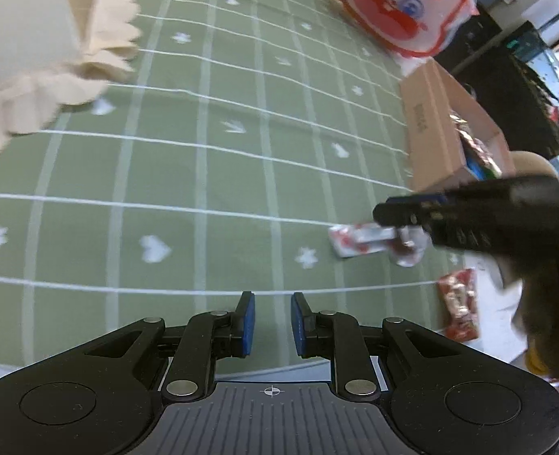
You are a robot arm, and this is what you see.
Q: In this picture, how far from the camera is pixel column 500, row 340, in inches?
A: roughly 12.5in
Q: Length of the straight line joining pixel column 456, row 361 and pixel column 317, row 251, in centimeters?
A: roughly 15.5cm
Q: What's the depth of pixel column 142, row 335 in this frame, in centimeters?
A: roughly 8.1cm
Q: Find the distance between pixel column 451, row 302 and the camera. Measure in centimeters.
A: roughly 26.1cm
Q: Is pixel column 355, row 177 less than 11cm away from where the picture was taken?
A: no
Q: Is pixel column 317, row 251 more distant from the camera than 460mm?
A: no
